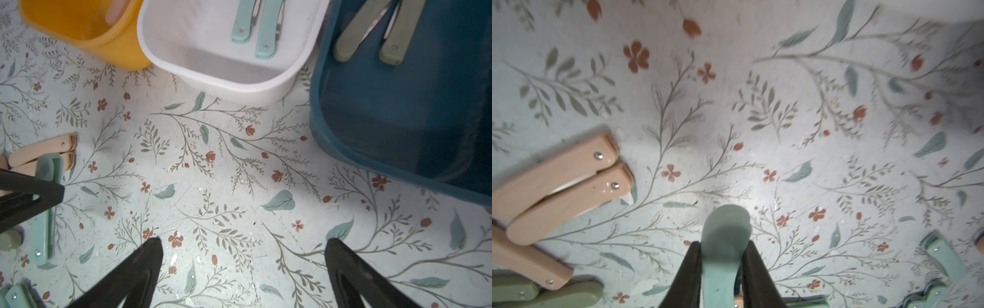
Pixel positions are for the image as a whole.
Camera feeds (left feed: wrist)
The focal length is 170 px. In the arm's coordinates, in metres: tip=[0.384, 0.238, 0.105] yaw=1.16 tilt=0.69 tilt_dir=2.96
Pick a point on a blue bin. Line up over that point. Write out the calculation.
Blue bin: pixel (315, 120)
Going straight down, the gripper lands at: (260, 221)
Gap right in the picture ≈ 0.046 m
Gap up in the picture ≈ 0.076 m
Picture right, in the arm's axes = (cos(yaw), sin(yaw)) = (cos(1.16), sin(1.16)) = (0.399, 0.917)
Picture up, in the arm's axes = (-sin(yaw), cos(yaw)) = (-0.917, 0.399)
Move = gap right × picture right + gap up × picture up = 0.046 × (0.399, 0.917) + 0.076 × (-0.917, 0.399) = (-0.051, 0.073) m
Goal = tip + move = (0.384, 0.238) + (-0.051, 0.073) = (0.333, 0.311) m
Length of the move = √((-0.051)² + 0.073²) = 0.089 m
Lined up before moving (within 0.02 m)? 0.089 ≥ 0.02, so no
